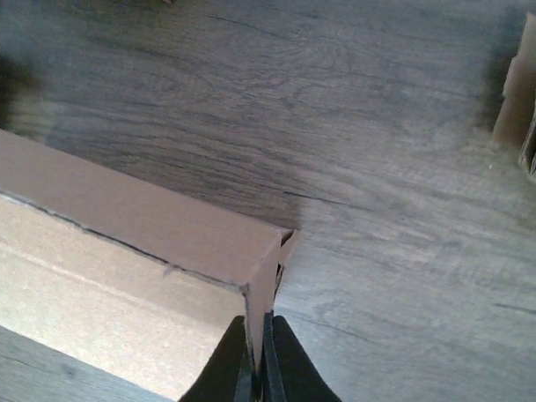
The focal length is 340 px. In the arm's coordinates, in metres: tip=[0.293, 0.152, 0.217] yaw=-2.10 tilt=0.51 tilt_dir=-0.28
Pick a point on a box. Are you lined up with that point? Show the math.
Box: pixel (515, 125)
Going straight down, the gripper lands at: (290, 265)
Offset right in the image ≈ 0.169 m
Offset up in the image ≈ 0.107 m
Image right, in the arm's axes = (cos(yaw), sin(yaw)) = (cos(-2.10), sin(-2.10)) = (-0.505, -0.863)
Image up, in the arm's axes = (-sin(yaw), cos(yaw)) = (0.863, -0.505)
Move = offset right * image right + offset up * image up = 0.169 * (-0.505, -0.863) + 0.107 * (0.863, -0.505) = (0.007, -0.200) m
Target = tip + move = (0.293, 0.152) + (0.007, -0.200) = (0.300, -0.048) m
Length of the move = sqrt(0.007^2 + (-0.200)^2) = 0.200 m
Lined up (within 0.02 m)? 0.200 >= 0.02, so no
